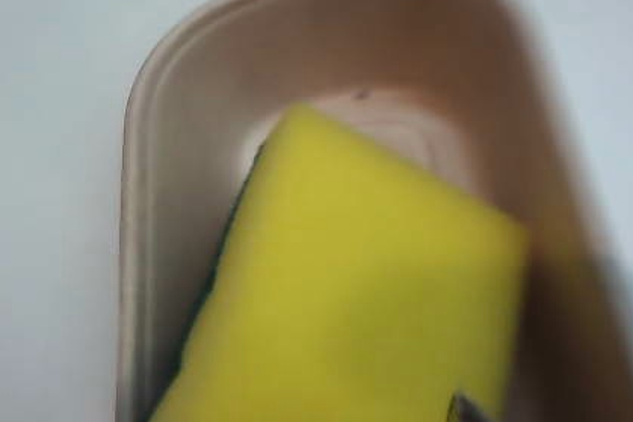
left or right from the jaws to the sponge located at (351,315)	Right.
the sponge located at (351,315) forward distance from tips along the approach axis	5 cm.
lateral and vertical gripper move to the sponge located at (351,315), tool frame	Right: 3 cm; down: 3 cm.
